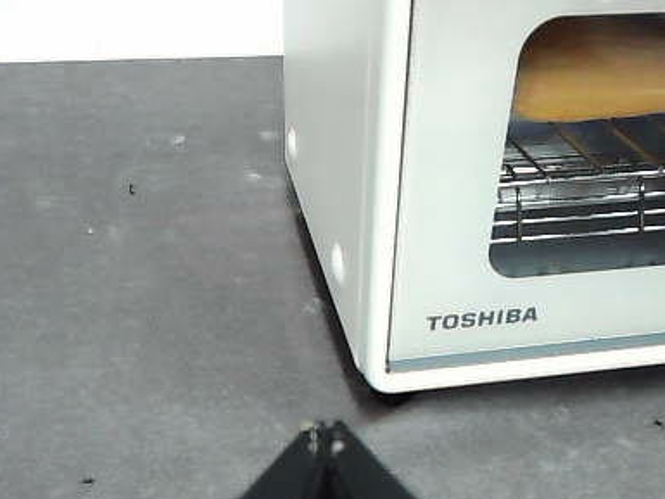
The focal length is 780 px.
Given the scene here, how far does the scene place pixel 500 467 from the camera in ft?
0.94

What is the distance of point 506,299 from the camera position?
27.4cm

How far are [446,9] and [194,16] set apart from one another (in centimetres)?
52.9

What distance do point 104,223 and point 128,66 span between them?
0.951 ft

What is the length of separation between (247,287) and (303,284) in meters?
0.03

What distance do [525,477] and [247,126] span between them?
0.36 metres

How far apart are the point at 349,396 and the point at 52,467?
0.12m

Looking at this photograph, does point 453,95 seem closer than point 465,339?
Yes

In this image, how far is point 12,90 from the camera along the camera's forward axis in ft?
2.09

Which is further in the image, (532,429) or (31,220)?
(31,220)

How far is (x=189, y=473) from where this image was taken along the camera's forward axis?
28.3 cm

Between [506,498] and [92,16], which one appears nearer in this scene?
[506,498]

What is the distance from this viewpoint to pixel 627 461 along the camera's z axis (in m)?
0.29

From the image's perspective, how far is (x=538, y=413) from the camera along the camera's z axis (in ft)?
1.03

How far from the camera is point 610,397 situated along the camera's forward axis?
32.3 cm

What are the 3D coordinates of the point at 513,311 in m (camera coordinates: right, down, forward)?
(0.064, 0.022, 0.278)

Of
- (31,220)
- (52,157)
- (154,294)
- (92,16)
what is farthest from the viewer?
(92,16)

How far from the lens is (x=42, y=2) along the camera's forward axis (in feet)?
2.23

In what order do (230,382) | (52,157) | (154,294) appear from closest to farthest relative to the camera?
(230,382), (154,294), (52,157)

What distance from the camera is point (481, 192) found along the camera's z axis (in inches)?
9.85

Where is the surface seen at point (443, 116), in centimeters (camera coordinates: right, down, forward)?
(3.3, -3.9, 23.4)

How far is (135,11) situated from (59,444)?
1.619 ft

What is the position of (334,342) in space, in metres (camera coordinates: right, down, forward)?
(0.001, 0.042, 0.352)
